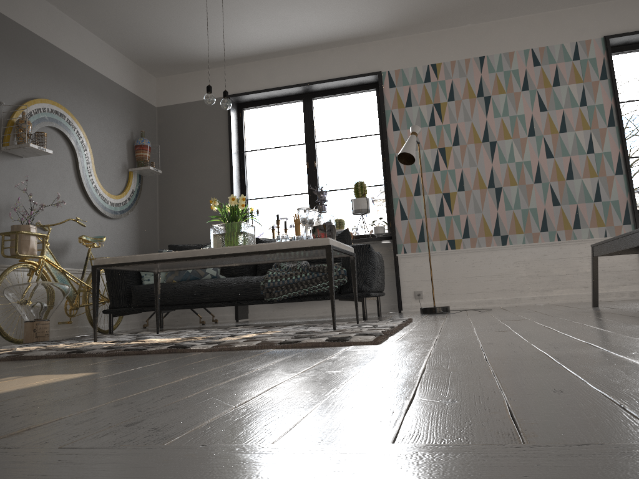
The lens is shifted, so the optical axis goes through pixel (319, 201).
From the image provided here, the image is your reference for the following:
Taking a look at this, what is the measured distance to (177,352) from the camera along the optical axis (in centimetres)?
233

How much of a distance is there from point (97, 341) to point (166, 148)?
3.63 meters

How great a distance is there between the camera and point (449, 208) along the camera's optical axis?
5722mm

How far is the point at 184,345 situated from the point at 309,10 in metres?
4.00

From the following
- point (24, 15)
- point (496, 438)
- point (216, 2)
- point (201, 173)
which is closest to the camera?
point (496, 438)

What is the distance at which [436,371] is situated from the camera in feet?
4.33

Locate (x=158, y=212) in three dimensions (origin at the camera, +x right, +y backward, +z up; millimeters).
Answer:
(-1907, -6527, -125)

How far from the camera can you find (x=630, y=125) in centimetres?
3428

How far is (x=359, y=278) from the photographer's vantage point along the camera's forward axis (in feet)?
13.7

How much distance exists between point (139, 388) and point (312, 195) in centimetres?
501

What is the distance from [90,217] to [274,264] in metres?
1.98

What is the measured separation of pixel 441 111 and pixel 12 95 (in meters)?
4.05

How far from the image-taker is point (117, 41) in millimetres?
5831

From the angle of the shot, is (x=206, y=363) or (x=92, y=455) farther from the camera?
(x=206, y=363)

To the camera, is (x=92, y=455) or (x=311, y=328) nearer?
(x=92, y=455)

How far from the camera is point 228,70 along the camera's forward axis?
659 cm

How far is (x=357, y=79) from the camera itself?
20.3 feet

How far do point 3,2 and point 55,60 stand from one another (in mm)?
664

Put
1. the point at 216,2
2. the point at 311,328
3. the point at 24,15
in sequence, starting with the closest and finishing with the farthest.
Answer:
the point at 311,328, the point at 24,15, the point at 216,2

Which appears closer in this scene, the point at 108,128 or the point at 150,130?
the point at 108,128

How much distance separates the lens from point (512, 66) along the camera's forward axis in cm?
579

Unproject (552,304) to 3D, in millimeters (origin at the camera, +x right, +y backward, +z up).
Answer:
(2219, -5257, -974)

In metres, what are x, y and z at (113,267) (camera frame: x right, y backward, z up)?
(-1.27, -3.40, -0.41)
